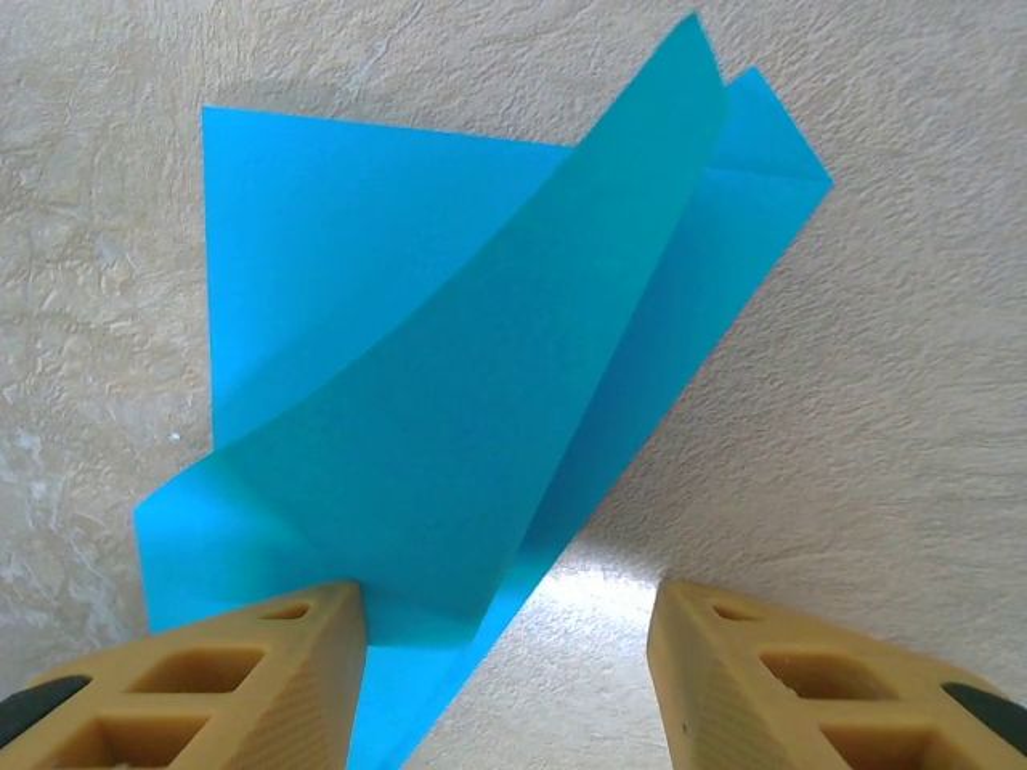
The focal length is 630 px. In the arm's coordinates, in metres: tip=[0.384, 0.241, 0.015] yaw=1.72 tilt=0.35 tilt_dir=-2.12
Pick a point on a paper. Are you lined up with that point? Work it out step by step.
Paper: pixel (461, 321)
Going straight down, the gripper lands at: (518, 601)
Offset right in the image: about -0.006 m
Offset up in the image: about 0.042 m
Image right, in the arm's axes = (cos(yaw), sin(yaw)) = (cos(1.72), sin(1.72)) = (-0.149, 0.989)
Image up, in the arm's axes = (-sin(yaw), cos(yaw)) = (-0.989, -0.149)
Move = offset right * image right + offset up * image up = -0.006 * (-0.149, 0.989) + 0.042 * (-0.989, -0.149) = (-0.041, -0.012) m
New position = tip + move = (0.384, 0.241) + (-0.041, -0.012) = (0.343, 0.229) m
Length of the move = sqrt((-0.041)^2 + (-0.012)^2) = 0.043 m
Lined up (within 0.02 m)? 0.043 >= 0.02, so no
